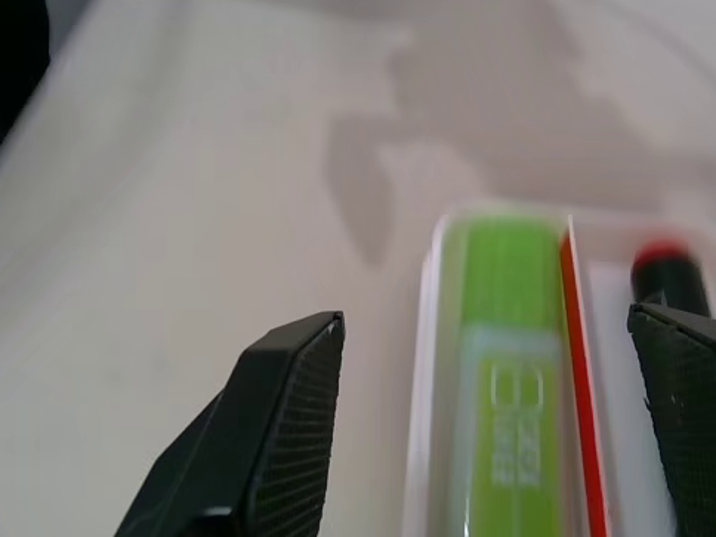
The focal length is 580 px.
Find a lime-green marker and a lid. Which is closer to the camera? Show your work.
Lime-green marker: at (508, 522), depth ≈ 12.2 cm
Lid: at (512, 264), depth ≈ 15.9 cm
Depths: 12.2 < 15.9
Answer: lime-green marker
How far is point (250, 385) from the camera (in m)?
0.072
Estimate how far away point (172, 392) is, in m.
0.146
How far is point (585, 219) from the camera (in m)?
0.179
